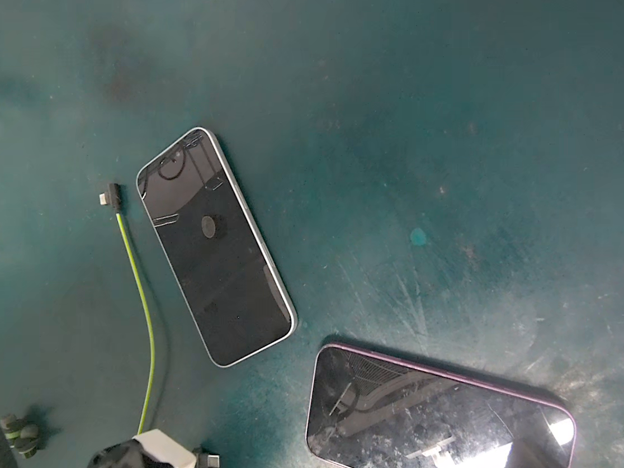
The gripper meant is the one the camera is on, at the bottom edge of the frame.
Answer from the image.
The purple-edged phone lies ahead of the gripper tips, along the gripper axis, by 9.7 centimetres.
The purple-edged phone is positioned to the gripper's right.
